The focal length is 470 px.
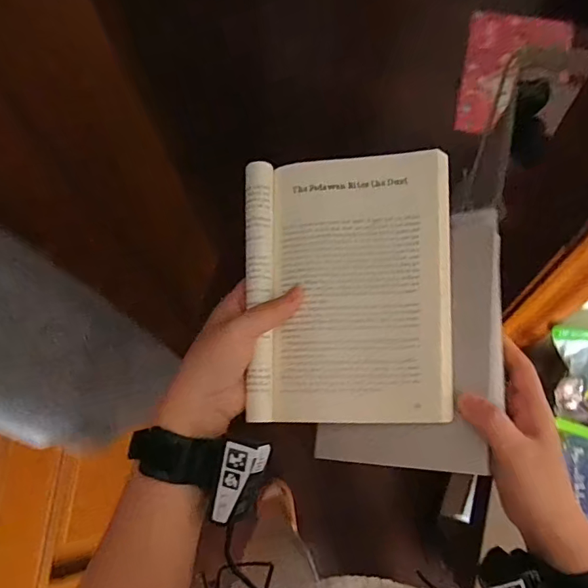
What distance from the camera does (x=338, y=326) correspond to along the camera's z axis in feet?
1.205

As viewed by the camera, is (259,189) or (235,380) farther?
(259,189)

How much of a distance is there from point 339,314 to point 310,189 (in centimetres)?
10.7

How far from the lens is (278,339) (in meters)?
0.383

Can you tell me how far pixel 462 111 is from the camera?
70.76 inches

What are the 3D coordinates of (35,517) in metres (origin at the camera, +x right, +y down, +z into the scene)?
(-0.397, 0.349, 0.707)

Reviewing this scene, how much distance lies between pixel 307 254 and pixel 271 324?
2.56 inches

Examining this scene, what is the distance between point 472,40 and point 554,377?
1543 millimetres

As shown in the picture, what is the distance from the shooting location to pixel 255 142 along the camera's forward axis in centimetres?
266.9

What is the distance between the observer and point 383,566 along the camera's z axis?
4.198 ft

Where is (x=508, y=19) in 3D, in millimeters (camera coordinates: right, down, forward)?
(761, -935, 1805)

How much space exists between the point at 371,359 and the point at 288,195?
0.154 metres

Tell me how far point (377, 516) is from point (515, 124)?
1.130 metres

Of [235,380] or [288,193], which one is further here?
[288,193]

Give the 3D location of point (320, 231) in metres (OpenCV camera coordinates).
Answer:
(0.023, -0.047, 0.395)

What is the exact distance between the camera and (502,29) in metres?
1.813

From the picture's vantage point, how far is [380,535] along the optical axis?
1.307 meters

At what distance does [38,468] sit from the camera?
0.726 meters

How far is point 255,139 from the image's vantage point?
8.733 feet

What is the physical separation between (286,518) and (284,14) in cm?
208.1
